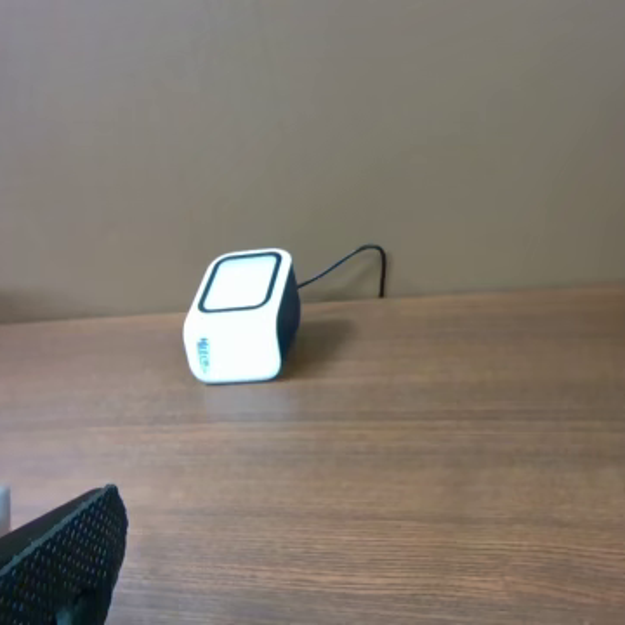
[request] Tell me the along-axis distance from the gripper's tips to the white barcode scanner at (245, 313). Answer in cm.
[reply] 38.4
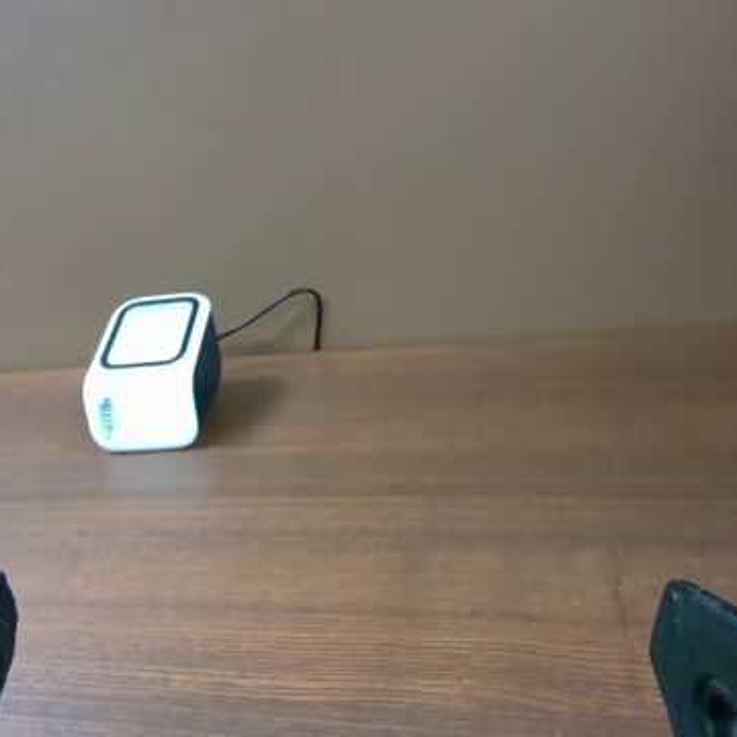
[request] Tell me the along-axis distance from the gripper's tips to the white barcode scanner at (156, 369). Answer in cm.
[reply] 38.4
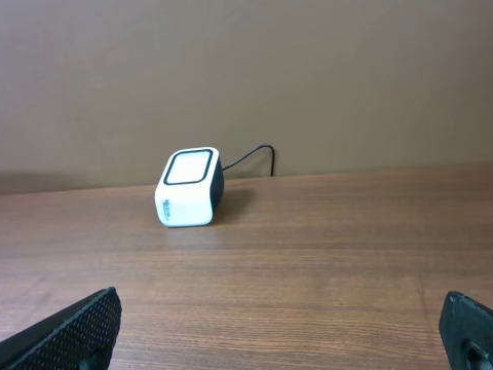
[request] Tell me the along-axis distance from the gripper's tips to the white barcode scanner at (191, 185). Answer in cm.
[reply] 38.4
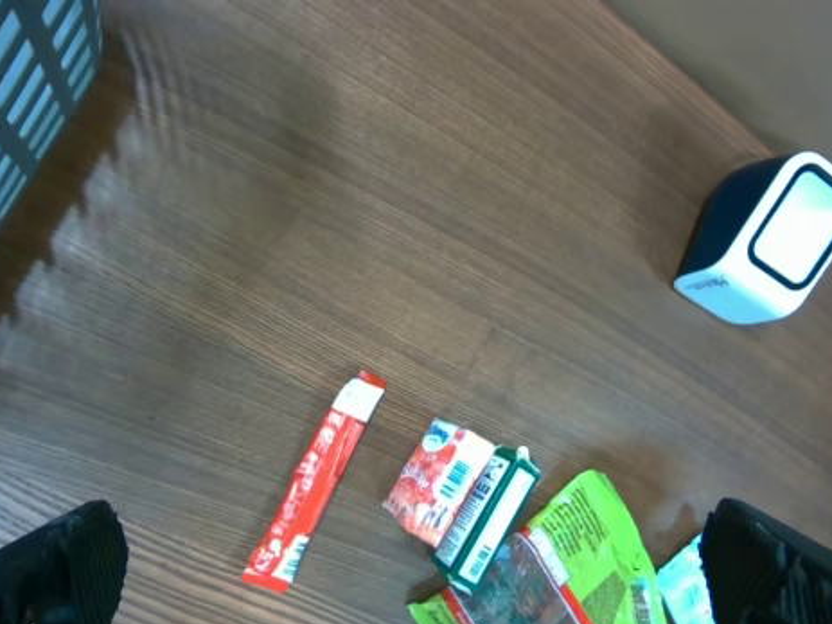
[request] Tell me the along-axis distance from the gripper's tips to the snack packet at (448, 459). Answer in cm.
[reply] 22.5
